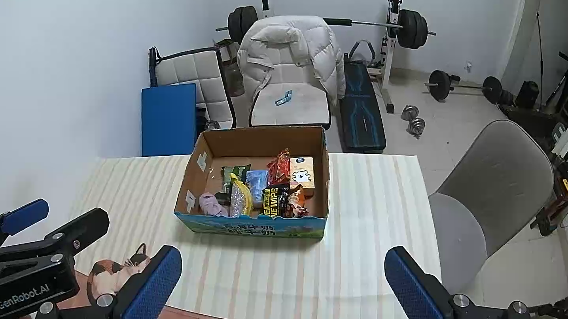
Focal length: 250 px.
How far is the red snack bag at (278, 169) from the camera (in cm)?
62.9
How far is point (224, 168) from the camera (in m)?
0.630
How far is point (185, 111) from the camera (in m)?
1.099
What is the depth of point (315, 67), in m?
1.273
